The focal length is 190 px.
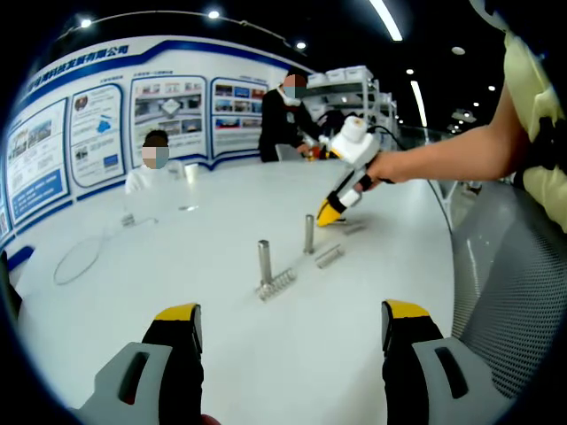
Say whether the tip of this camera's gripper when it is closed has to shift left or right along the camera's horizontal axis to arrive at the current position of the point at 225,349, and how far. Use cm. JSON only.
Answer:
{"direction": "left", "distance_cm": 5.9}

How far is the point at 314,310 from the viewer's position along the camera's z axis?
175 mm

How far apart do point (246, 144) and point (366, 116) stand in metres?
1.63

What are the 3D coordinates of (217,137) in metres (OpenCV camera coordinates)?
(-0.891, -1.010, 2.103)

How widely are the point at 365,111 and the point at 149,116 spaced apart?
246.1 cm

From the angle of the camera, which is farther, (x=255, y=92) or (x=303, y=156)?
(x=255, y=92)

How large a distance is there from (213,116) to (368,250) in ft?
7.78

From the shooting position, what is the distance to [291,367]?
0.12 metres

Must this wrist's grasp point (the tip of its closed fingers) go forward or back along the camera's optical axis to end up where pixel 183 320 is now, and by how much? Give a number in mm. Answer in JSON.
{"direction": "back", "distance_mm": 40}

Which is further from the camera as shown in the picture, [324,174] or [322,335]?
[324,174]

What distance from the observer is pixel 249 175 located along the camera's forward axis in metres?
0.88

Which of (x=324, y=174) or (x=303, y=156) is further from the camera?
(x=303, y=156)

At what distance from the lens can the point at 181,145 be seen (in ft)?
5.89

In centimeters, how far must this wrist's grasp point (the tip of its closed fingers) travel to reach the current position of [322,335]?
6.4

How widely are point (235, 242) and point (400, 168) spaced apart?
30.0cm

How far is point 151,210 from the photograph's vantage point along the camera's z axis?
46.1 centimetres

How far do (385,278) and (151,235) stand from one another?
43.2 cm

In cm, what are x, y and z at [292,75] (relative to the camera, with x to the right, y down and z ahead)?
(3.4, -102.2, 107.1)

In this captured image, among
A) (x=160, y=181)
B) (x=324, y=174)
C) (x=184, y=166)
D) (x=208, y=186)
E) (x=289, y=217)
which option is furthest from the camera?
(x=184, y=166)

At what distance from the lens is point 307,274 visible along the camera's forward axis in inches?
8.98

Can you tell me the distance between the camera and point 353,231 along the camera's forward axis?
1.080ft

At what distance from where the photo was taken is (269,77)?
90.12 inches

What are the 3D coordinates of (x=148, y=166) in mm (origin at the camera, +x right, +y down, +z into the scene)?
(-981, -356, 1018)

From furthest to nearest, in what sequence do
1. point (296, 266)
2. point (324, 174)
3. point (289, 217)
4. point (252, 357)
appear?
point (324, 174) → point (289, 217) → point (296, 266) → point (252, 357)

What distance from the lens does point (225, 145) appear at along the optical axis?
7.301 ft

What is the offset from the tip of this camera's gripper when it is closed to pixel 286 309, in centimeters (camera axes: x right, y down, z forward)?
(-0.5, 3.6, 6.2)

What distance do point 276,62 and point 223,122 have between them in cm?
143.1
